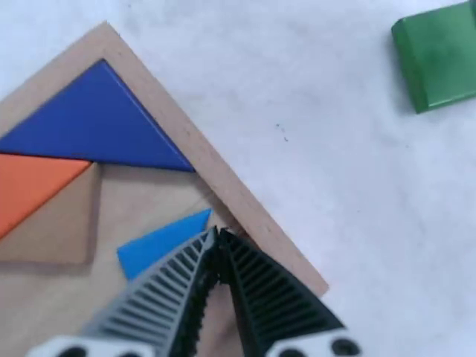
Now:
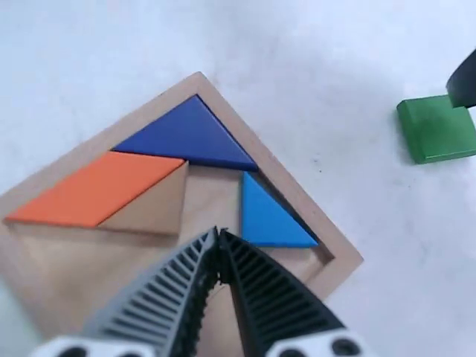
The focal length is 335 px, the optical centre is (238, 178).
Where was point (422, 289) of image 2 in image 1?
[419, 277]
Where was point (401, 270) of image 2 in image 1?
[393, 256]
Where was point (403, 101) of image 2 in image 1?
[400, 20]
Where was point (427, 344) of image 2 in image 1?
[422, 341]
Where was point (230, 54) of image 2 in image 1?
out of view
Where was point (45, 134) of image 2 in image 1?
out of view
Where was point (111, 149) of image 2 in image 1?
out of view
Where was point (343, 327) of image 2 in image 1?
on the gripper
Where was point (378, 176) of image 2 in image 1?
[364, 136]
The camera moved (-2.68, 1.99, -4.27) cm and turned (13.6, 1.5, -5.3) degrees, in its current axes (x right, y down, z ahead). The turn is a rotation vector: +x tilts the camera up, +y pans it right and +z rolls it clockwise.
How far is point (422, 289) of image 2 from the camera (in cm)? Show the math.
Same point in image 1: (419, 277)
Lens distortion: small
With the camera's turn undone = (419, 277) rotated by (-13.6, -1.5, 5.3) degrees = (413, 388)
Disparity in y = 388 - 289 = 99 px
Pixels from centre = 388 - 178 = 210 px
Depth = (focal length · move down - pixels from centre · move ahead) / disparity = (335 · 1.99 - 210 · (-4.27)) / 99 = (666.65 - (-896.7)) / 99 = 1563.35 / 99 = 15.8 cm
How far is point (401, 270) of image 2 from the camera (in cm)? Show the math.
Same point in image 1: (393, 256)
Lens distortion: small
With the camera's turn undone = (393, 256) rotated by (-13.6, -1.5, 5.3) degrees = (384, 360)
Disparity in y = 360 - 270 = 90 px
Pixels from centre = 360 - 178 = 182 px
Depth = (focal length · move down - pixels from centre · move ahead) / disparity = (335 · 1.99 - 182 · (-4.27)) / 90 = (666.65 - (-777.14)) / 90 = 1443.79 / 90 = 16.0 cm
